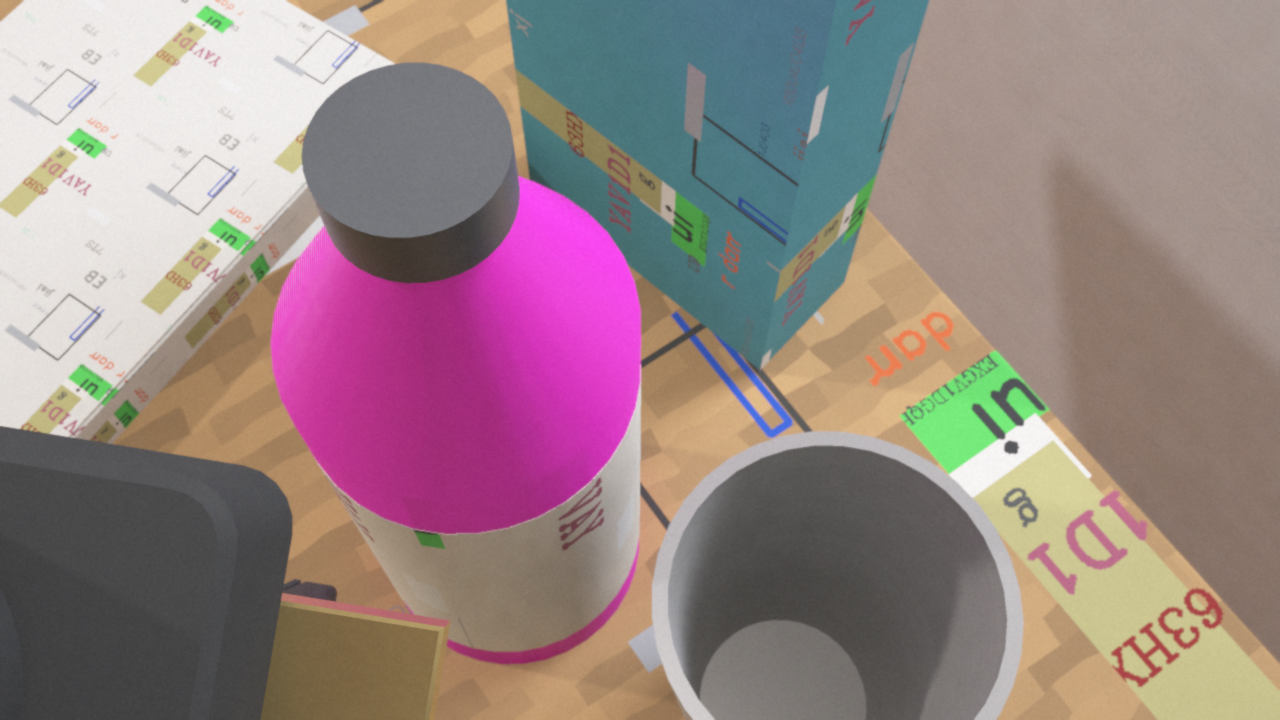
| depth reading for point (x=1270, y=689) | 33.6 centimeters. |
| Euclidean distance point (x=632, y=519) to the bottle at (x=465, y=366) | 10.6 centimeters. |
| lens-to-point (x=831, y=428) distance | 36.6 centimeters. |
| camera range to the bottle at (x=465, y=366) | 20.6 centimeters. |
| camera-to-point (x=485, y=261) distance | 19.7 centimeters. |
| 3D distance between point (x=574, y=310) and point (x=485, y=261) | 2.4 centimeters. |
